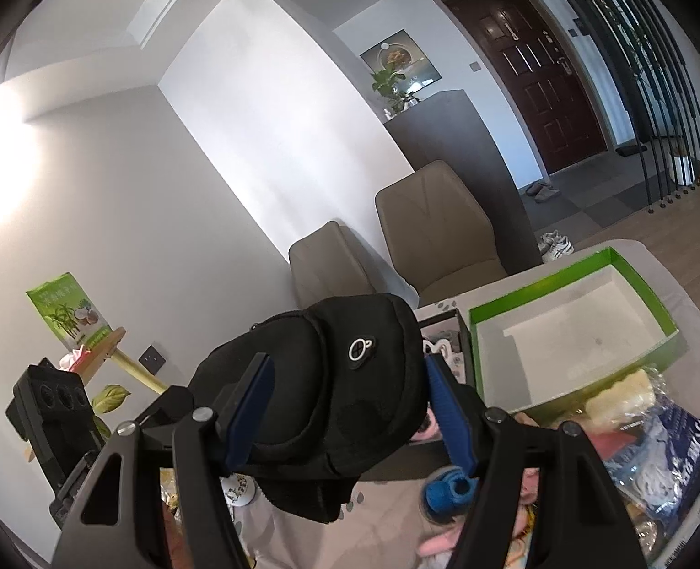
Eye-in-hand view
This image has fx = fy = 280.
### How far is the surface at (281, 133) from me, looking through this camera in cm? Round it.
121 cm

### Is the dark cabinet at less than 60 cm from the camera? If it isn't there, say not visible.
no

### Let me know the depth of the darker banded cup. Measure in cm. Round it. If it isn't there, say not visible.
not visible

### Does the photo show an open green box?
yes

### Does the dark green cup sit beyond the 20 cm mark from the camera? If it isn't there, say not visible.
not visible

